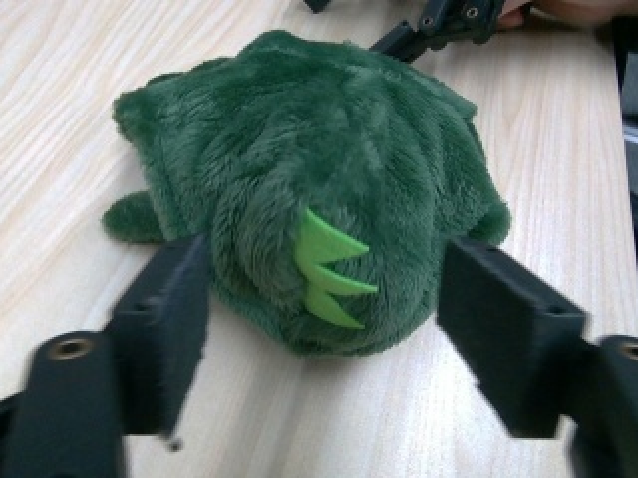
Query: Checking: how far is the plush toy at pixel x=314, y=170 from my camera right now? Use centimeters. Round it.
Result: 13 cm.
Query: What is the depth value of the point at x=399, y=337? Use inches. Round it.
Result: Its depth is about 6 in.
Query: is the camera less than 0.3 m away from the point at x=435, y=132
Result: Yes.
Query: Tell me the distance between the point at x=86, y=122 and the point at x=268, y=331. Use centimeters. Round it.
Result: Roughly 16 cm in a straight line.
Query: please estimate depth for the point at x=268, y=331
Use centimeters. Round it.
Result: Roughly 16 cm.
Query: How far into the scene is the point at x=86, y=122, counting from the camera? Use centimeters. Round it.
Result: Maybe 22 cm.
